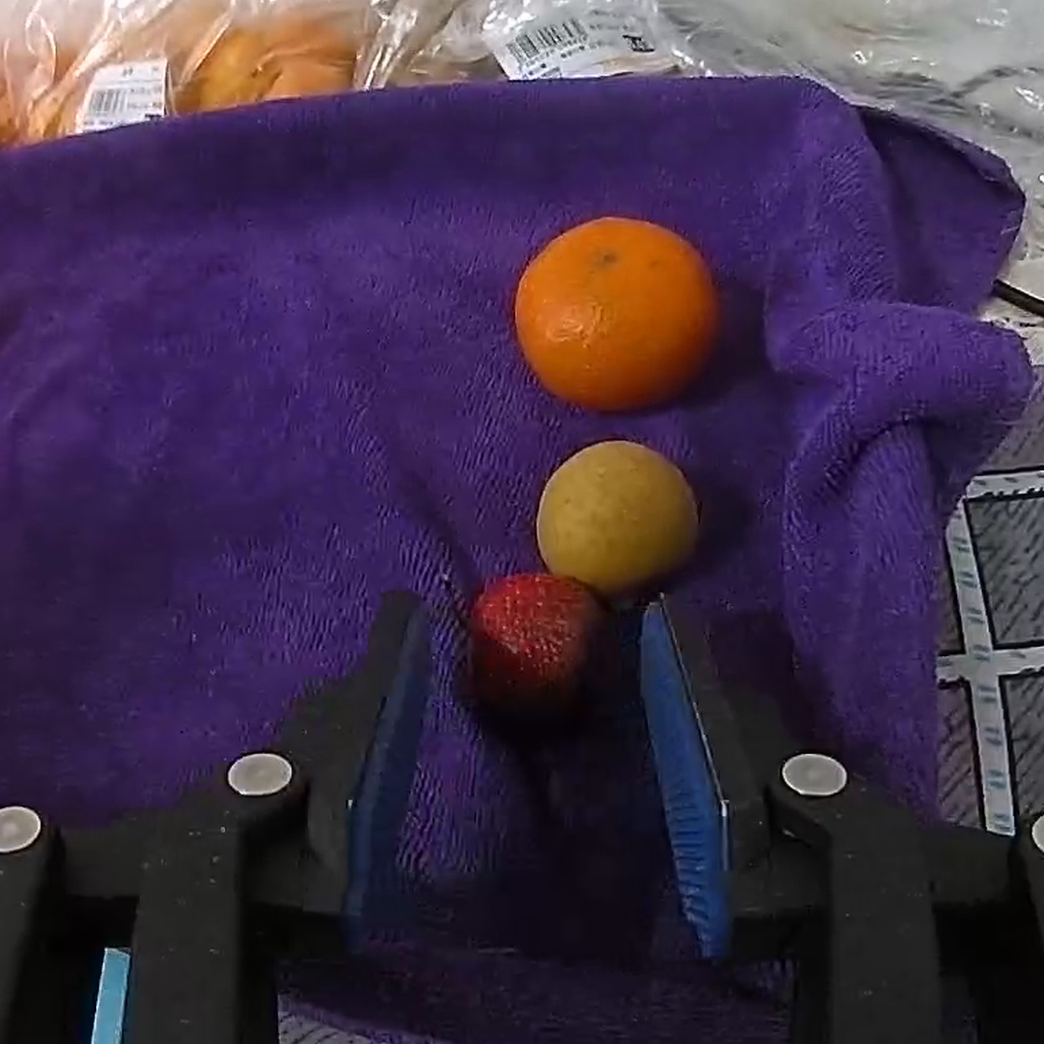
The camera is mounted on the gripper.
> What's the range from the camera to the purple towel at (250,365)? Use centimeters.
20.1 cm
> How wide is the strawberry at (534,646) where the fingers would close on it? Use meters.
0.019 m
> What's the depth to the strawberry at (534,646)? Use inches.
4.7 in
